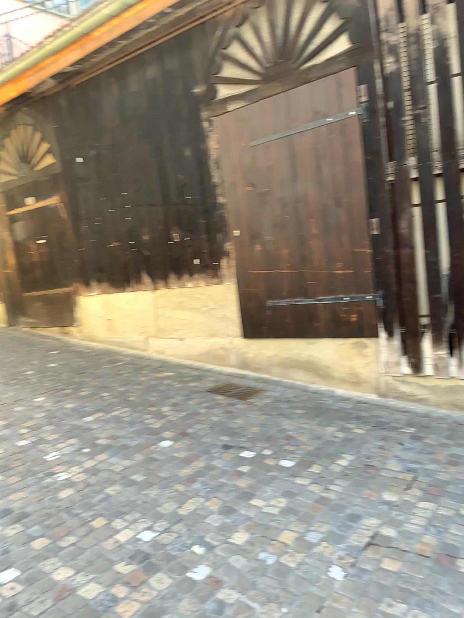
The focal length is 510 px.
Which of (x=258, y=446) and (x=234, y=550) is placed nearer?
(x=234, y=550)

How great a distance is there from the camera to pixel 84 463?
350 cm

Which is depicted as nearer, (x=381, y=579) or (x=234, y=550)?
(x=381, y=579)

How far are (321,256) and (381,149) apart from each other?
3.48 feet

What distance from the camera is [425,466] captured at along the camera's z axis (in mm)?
3336

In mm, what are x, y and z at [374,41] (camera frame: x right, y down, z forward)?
(1159, -2179, 4211)

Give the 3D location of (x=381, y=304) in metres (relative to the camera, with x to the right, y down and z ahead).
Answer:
(1.30, -0.03, 4.50)

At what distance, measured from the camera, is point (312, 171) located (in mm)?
4727

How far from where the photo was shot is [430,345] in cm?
432

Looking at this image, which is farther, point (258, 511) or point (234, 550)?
point (258, 511)

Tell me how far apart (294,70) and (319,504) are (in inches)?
147

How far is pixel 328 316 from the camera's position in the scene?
190 inches

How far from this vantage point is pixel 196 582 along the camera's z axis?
2.32 meters

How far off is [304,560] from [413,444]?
155cm

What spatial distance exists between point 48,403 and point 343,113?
368 cm

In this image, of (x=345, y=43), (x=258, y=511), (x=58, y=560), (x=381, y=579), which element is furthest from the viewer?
(x=345, y=43)

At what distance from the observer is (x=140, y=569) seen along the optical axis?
2.41 m

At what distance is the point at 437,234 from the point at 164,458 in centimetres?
274

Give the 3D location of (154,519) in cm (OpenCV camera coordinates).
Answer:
(-43, 116, 283)

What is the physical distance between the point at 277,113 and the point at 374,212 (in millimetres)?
1365

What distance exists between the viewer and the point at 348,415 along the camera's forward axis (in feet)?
14.0

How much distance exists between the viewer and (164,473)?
3348 millimetres

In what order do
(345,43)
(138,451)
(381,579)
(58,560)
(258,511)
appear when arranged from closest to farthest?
(381,579) < (58,560) < (258,511) < (138,451) < (345,43)
